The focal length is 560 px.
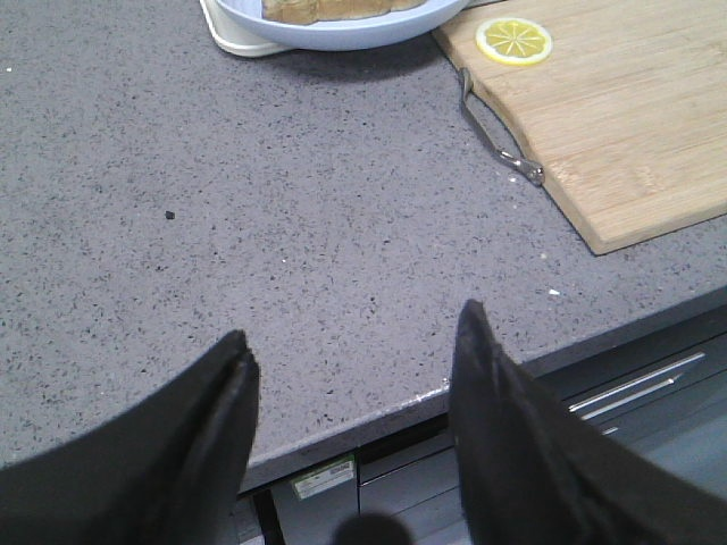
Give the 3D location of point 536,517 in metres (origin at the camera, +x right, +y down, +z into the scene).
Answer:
(0.025, 0.038, 0.080)

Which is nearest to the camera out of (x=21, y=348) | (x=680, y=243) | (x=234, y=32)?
(x=21, y=348)

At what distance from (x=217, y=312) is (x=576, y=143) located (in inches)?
9.86

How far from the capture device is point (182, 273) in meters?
0.332

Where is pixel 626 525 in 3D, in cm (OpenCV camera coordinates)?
(2.9, 3.1, 6.3)

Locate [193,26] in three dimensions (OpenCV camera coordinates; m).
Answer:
(-0.144, -0.187, 0.475)

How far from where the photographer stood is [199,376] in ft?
0.312

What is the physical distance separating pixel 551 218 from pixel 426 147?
9.9 centimetres

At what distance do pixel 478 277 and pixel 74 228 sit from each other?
9.93 inches

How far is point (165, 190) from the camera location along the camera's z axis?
0.372 metres

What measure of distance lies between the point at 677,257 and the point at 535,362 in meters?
0.112

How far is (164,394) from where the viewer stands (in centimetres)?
8.8

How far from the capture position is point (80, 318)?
1.033 ft

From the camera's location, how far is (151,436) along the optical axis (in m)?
0.076

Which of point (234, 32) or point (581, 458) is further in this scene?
point (234, 32)

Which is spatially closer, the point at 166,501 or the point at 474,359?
the point at 166,501

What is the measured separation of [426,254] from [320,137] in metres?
0.123

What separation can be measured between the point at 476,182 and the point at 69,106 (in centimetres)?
30.4

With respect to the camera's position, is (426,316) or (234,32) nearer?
(426,316)

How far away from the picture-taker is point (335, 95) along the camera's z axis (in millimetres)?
424

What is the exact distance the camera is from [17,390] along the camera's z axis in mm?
291

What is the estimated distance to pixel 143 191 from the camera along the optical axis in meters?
0.371

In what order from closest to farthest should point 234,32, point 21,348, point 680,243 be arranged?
point 21,348, point 680,243, point 234,32
